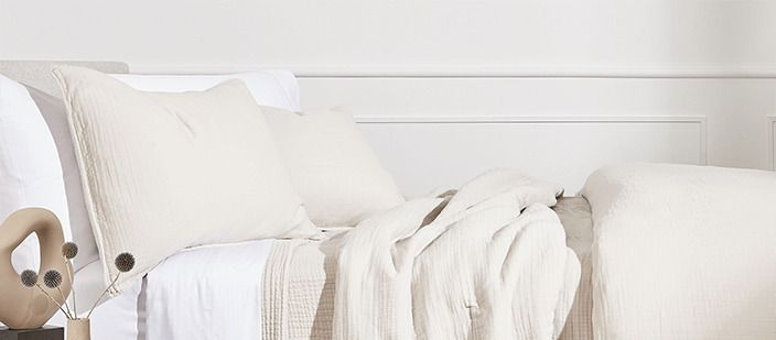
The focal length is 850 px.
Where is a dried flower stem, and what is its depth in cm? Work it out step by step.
Location: (72, 287)
Edge pixels: (66, 259), (76, 317)
Span in the image = sqrt((76 - 66)**2 + (317 - 259)**2) = 59 px
Real span ~ 10.3 cm
Depth = focal length * real span / span in the image = 850 * 10.3 / 59 = 148.4 cm
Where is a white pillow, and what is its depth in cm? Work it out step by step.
Location: (176, 170)
Edge pixels: (71, 128), (320, 233)
Span in the image = sqrt((320 - 71)**2 + (233 - 128)**2) = 270 px
Real span ~ 55.0 cm
Depth = focal length * real span / span in the image = 850 * 55.0 / 270 = 173.1 cm
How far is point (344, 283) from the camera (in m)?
1.600
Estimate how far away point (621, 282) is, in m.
1.578
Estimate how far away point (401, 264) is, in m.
1.618
